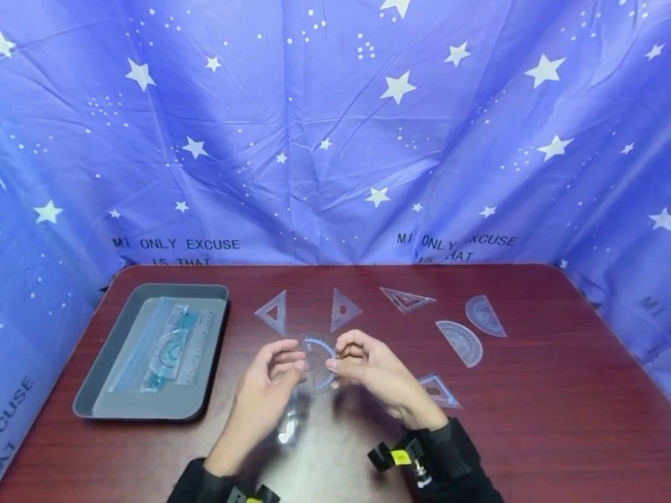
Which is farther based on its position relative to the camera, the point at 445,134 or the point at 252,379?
the point at 445,134

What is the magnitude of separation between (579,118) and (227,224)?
0.626 m

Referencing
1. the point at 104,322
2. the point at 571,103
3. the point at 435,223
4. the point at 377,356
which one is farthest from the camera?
the point at 435,223

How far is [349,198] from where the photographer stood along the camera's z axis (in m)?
0.638

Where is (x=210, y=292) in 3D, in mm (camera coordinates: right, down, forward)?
(-259, 94, 664)

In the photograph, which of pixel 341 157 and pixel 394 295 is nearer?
pixel 341 157

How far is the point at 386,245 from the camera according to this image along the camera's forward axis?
744 millimetres

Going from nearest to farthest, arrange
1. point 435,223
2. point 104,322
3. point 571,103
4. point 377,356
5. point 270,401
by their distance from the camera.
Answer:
point 270,401, point 377,356, point 571,103, point 104,322, point 435,223

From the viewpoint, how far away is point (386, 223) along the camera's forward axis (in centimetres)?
69.8

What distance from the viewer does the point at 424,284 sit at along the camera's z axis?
0.748m

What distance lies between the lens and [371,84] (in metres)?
0.507

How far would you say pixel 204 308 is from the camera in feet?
2.087

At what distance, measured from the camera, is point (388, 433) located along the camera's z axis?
1.617 feet

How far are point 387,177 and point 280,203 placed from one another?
8.13 inches

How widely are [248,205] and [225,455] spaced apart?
0.452 m

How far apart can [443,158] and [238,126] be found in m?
0.361

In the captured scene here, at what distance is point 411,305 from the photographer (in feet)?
2.253

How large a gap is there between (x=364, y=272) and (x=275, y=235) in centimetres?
22.4

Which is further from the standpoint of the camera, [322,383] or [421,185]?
[421,185]

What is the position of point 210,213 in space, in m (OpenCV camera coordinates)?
(-0.252, -0.085, 0.648)

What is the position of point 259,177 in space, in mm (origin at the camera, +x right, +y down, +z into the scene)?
(-135, -146, 576)

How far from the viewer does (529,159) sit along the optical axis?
1.892 feet

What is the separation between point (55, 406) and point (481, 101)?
2.771 ft
